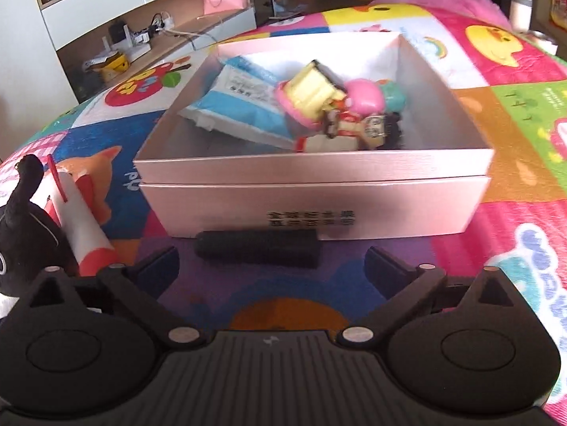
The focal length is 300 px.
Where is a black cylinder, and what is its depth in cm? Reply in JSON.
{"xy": [258, 247], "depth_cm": 16.4}
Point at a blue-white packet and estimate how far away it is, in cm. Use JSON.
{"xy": [239, 100], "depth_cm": 21.7}
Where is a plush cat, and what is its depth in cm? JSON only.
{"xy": [21, 242], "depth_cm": 13.9}
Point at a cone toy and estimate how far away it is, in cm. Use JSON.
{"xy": [77, 224], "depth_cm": 18.1}
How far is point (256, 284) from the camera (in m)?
0.165
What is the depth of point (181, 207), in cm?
17.0
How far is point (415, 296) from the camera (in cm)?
6.8
